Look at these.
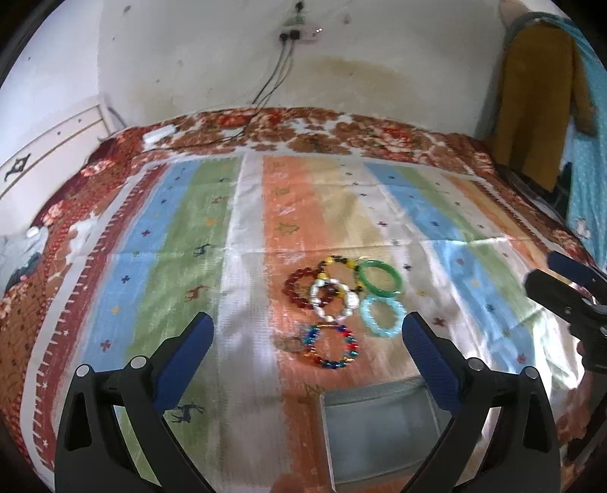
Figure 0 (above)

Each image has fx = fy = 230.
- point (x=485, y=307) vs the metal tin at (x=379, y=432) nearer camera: The metal tin at (x=379, y=432).
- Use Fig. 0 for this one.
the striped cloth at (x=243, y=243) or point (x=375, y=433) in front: Point (x=375, y=433).
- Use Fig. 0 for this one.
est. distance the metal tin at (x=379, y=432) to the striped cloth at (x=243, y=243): 0.336 metres.
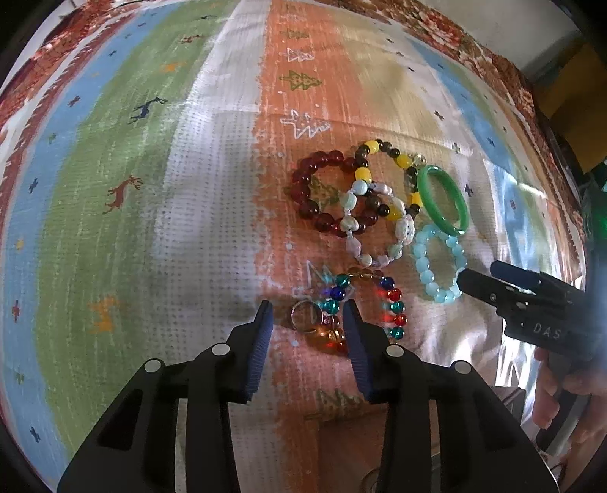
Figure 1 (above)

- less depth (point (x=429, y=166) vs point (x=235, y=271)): Point (x=235, y=271).
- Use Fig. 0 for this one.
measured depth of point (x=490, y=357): 0.240 metres.
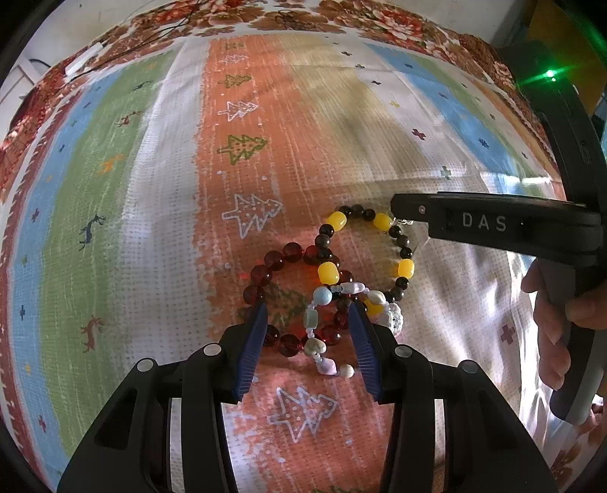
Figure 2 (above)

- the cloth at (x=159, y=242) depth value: 0.140 metres.
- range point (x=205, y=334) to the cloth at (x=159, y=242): 0.072 metres.
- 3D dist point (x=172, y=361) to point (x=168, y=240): 0.081 metres.
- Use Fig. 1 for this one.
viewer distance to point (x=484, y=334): 0.170 metres.
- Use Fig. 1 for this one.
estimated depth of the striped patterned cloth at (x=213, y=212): 0.137 metres.
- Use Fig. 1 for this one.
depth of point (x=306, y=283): 0.144 metres.
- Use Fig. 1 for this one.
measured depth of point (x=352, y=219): 0.145 metres.
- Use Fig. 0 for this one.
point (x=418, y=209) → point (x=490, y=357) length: 0.380 metres.
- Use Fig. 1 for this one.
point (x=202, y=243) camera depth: 0.129 metres.
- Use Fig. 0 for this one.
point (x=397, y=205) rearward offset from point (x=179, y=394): 0.450 metres.
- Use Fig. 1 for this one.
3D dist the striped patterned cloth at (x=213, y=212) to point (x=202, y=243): 0.021 metres.
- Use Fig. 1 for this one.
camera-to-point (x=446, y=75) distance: 0.318 metres.
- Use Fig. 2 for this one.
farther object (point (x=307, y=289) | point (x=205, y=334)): Point (x=307, y=289).
